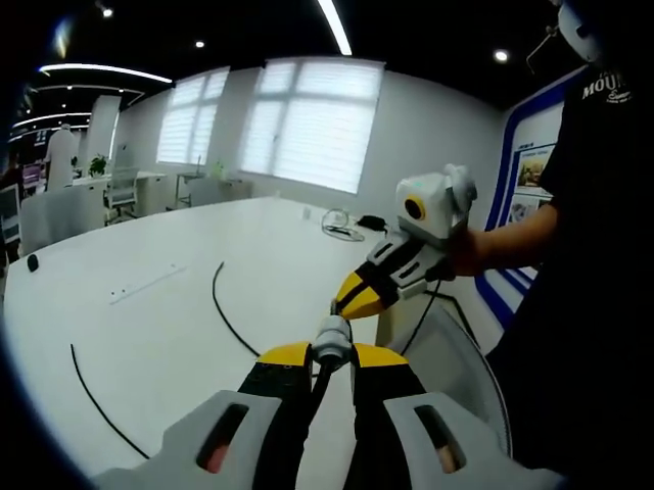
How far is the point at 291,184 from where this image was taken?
2705 mm

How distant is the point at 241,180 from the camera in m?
2.797

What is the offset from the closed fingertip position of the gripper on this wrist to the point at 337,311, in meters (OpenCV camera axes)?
(0.004, 0.008, 0.103)

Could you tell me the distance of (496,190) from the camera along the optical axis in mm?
1884

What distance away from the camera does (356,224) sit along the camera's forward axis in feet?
5.675

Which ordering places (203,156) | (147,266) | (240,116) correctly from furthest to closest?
(203,156) > (240,116) > (147,266)

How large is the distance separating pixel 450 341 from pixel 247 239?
2.806 feet

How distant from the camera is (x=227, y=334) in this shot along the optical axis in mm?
382

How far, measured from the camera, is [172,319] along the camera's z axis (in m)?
0.358

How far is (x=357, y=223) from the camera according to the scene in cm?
175.4

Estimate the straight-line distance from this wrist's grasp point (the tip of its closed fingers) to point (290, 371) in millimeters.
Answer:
44

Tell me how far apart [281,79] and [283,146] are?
3.635 feet

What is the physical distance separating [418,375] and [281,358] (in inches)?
13.59

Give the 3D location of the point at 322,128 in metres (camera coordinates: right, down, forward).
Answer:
(-0.104, -1.509, 2.422)

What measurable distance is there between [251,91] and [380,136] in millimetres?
2118

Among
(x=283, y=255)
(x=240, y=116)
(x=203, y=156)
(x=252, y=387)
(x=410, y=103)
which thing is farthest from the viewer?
(x=203, y=156)

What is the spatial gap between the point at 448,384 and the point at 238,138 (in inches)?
138.59

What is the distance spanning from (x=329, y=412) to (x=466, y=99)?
303.1cm

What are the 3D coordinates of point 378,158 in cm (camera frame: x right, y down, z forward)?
(55.0, -103.1, 230.2)

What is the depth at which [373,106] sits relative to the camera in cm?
217.6

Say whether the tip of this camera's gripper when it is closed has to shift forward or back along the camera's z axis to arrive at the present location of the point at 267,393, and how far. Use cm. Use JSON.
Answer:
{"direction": "back", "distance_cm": 5.4}

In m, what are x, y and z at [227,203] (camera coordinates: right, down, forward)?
(-0.789, -0.341, 1.498)

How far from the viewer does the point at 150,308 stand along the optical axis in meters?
0.352

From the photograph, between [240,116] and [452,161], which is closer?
[452,161]

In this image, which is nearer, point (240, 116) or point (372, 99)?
point (372, 99)

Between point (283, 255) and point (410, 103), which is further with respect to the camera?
point (410, 103)

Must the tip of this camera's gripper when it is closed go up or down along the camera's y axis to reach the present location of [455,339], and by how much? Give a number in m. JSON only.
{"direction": "down", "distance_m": 0.093}
